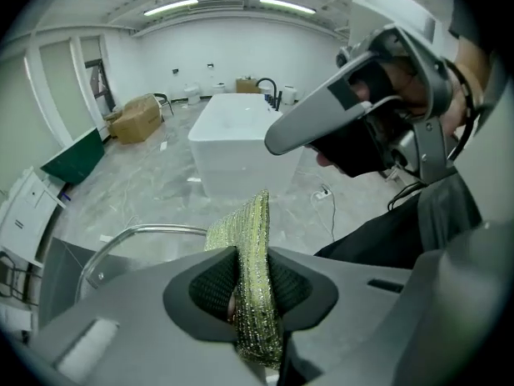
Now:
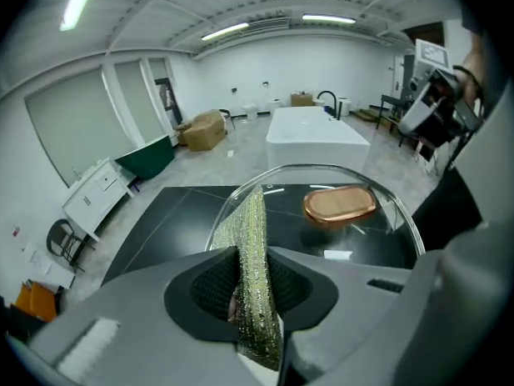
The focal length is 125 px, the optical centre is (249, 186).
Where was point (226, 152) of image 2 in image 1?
[159, 144]
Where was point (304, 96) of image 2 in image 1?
[250, 81]
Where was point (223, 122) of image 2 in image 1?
[158, 108]
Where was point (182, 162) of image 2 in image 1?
[113, 159]
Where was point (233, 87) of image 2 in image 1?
[175, 67]
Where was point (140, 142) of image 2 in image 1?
[66, 139]
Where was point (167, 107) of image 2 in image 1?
[98, 94]
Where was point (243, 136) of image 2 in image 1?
[182, 123]
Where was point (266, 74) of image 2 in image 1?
[213, 56]
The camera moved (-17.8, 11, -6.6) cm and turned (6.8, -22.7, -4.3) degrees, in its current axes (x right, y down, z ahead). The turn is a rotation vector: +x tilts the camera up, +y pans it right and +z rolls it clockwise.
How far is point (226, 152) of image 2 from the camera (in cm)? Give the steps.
In image 1: (159, 144)
Lens distortion: too large to triangulate
Depth ≈ 220.3 cm
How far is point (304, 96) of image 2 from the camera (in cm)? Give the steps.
In image 1: (250, 81)
Lens distortion: too large to triangulate
Depth ≈ 298.4 cm
